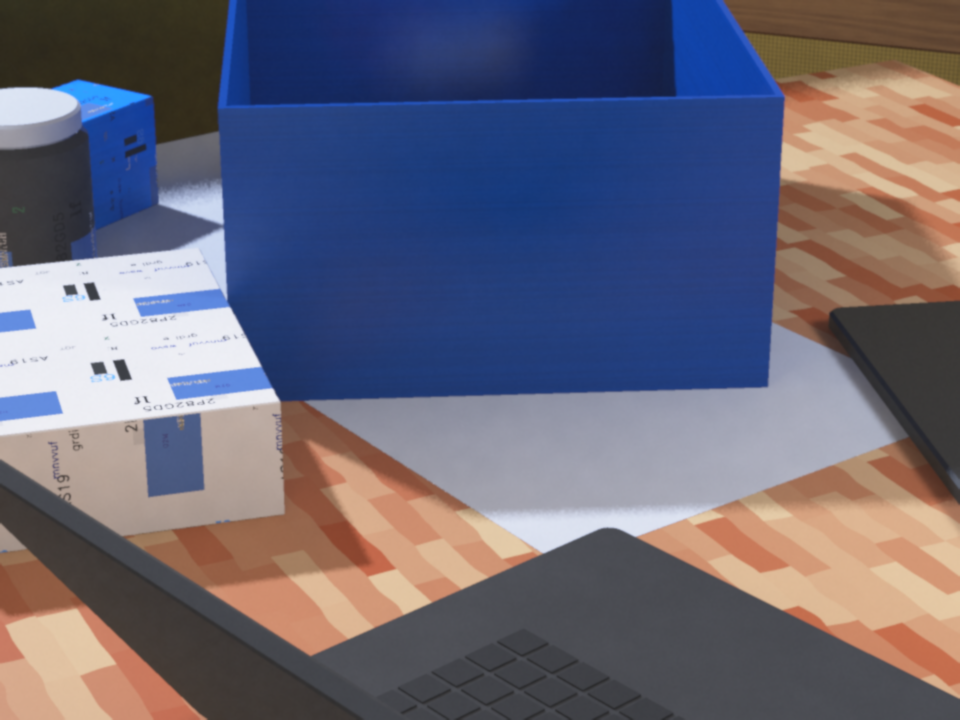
Does the gap between the lens and the spot at pixel (867, 434) exceed 3 meters?
no
Estimate depth: the spot at pixel (9, 704).
The spot at pixel (9, 704) sits 0.98 meters from the camera.
For this image, determine the depth of the spot at pixel (149, 691).
The spot at pixel (149, 691) sits 0.99 meters from the camera.
Estimate the real-world distance between the spot at pixel (947, 327) and the spot at pixel (149, 691).
The distance from the spot at pixel (947, 327) to the spot at pixel (149, 691) is 0.56 meters.
Distance of the spot at pixel (947, 327) from the lens?
Measured from the camera, the spot at pixel (947, 327) is 1.33 meters away.
How far away from the viewer does the spot at pixel (829, 140) sit?
The camera sees the spot at pixel (829, 140) at a depth of 1.68 meters.
